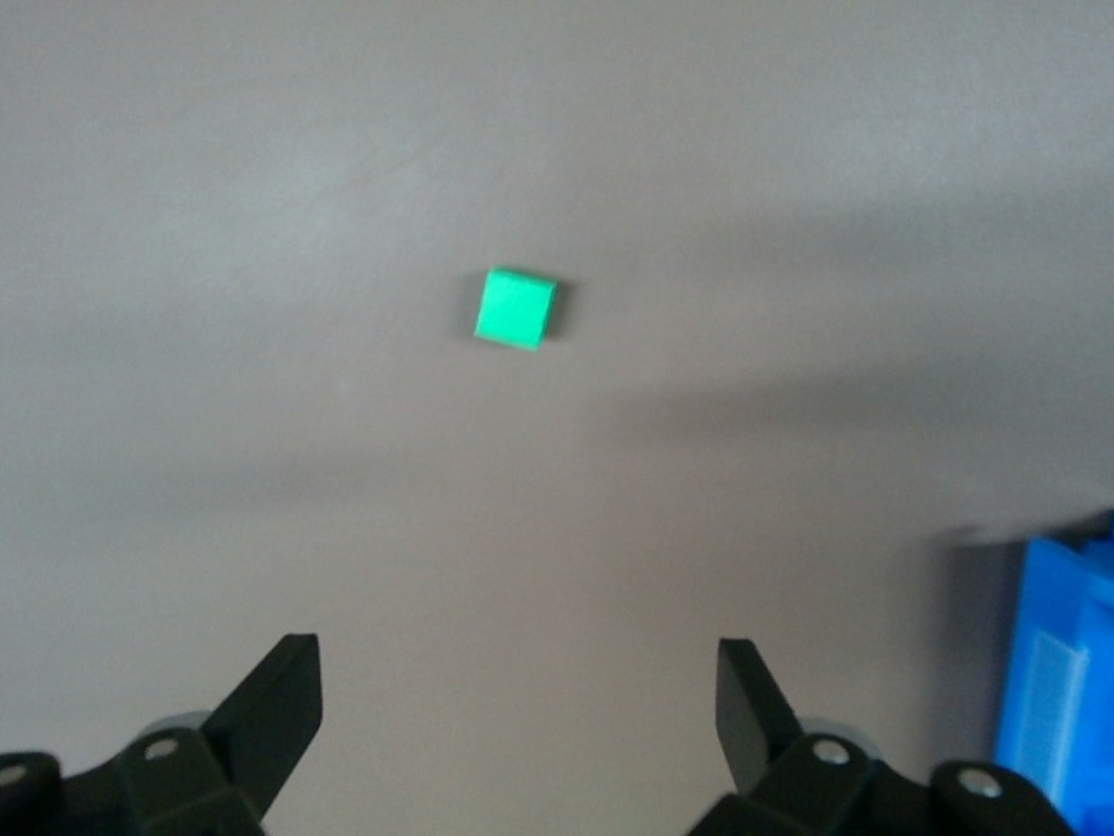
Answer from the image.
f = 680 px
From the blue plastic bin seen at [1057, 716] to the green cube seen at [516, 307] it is 363 millimeters.
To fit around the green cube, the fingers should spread 36 millimeters.
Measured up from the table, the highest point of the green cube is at 23 millimeters.
